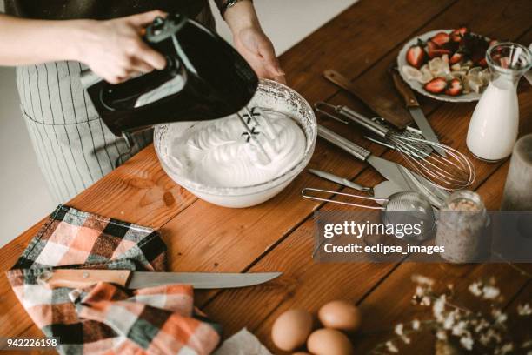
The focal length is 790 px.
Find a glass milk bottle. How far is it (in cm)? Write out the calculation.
Location: (499, 103)
Edges: (486, 159), (513, 43)
Size in pixels = sqrt((513 - 486)^2 + (159 - 43)^2) = 119 px
Actual size ≈ 16.5 cm
Depth = focal length * actual size / size in pixels = 790 * 16.5 / 119 = 109.5 cm
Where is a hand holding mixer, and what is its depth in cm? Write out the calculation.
Location: (182, 85)
Edges: (83, 85), (257, 85)
Size in pixels = 257 - 83 = 174 px
Actual size ≈ 21.9 cm
Depth = focal length * actual size / size in pixels = 790 * 21.9 / 174 = 99.4 cm
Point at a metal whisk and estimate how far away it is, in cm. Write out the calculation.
Location: (415, 156)
Edges: (319, 102), (472, 182)
Size in pixels = sqrt((472 - 319)^2 + (182 - 102)^2) = 173 px
Actual size ≈ 25.2 cm
Depth = focal length * actual size / size in pixels = 790 * 25.2 / 173 = 115.1 cm
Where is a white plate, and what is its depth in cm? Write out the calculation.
Location: (421, 85)
Edges: (404, 44), (457, 102)
Size in pixels = sqrt((457 - 404)^2 + (102 - 44)^2) = 79 px
Actual size ≈ 12.1 cm
Depth = focal length * actual size / size in pixels = 790 * 12.1 / 79 = 121.0 cm
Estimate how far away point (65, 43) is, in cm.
99.7
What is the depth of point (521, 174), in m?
1.000
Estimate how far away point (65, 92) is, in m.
1.261
